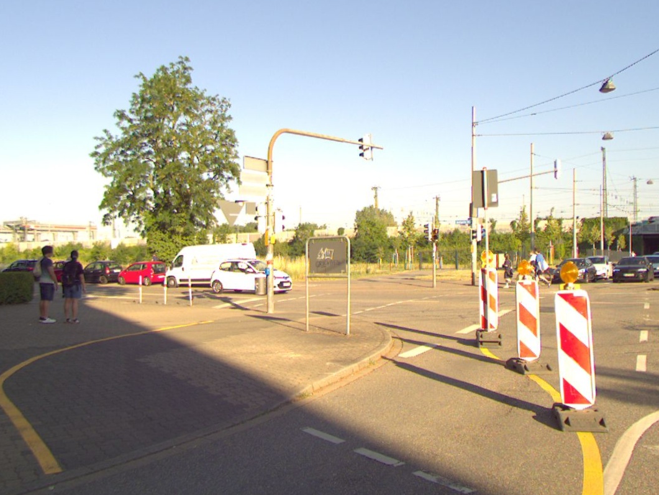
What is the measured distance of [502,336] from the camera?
11.4 metres

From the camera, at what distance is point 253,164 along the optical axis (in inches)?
691

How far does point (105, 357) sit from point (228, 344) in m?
1.97

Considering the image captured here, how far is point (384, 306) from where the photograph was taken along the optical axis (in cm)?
1827

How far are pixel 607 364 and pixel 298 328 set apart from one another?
570cm

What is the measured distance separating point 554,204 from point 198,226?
38.6 m

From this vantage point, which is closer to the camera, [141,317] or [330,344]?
[330,344]

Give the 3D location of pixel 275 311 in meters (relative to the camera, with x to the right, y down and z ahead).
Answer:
(-1.54, 1.75, 17.30)

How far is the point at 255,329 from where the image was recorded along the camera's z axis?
39.4 ft

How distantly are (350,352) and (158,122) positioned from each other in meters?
36.4

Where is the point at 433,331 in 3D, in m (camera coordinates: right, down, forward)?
(2.08, 1.61, 12.50)

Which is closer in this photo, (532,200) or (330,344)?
(330,344)

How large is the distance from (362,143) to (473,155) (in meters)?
18.5

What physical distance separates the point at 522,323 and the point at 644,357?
6.48 ft

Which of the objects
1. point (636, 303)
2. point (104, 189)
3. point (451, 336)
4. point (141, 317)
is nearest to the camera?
point (451, 336)

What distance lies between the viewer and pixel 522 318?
862 cm

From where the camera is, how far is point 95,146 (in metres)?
44.6

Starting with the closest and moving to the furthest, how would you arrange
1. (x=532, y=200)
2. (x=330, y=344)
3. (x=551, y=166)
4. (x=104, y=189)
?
(x=330, y=344) < (x=551, y=166) < (x=104, y=189) < (x=532, y=200)

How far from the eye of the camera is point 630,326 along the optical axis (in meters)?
12.4

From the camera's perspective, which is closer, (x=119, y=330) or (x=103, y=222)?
(x=119, y=330)

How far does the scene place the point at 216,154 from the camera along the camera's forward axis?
43.3 metres

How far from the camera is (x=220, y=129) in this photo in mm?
43983

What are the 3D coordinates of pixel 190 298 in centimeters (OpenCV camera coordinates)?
(-546, 190, 2391)
